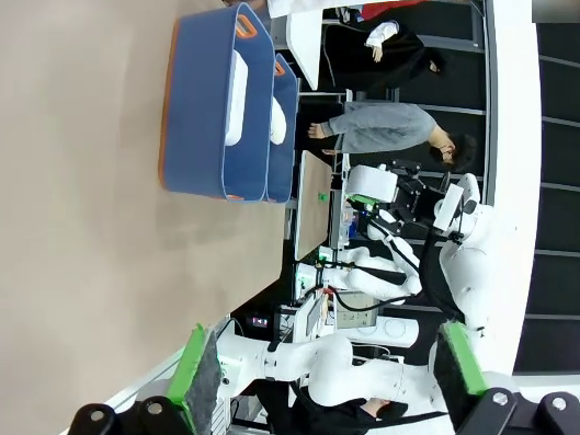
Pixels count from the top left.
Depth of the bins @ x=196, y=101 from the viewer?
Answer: 0.50 meters
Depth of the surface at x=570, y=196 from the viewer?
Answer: 3.68 meters
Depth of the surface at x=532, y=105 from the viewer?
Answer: 3.86 meters
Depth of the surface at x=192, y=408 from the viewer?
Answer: 0.12 meters
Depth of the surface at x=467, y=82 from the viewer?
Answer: 4.21 meters
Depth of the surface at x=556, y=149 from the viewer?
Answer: 3.76 meters
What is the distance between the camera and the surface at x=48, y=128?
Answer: 0.31 meters
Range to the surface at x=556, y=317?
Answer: 3.66 meters
